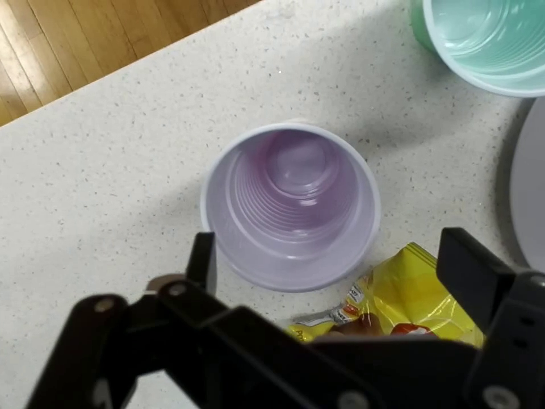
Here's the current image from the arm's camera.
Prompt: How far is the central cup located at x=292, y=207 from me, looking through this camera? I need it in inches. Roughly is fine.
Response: 12 in

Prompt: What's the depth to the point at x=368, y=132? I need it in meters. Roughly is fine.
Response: 0.31 m

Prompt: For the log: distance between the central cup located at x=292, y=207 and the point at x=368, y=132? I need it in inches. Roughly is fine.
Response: 3 in

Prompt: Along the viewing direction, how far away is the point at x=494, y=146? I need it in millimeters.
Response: 305 mm

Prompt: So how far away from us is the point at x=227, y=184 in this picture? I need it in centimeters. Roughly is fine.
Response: 25 cm

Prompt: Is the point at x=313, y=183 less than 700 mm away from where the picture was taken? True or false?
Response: true

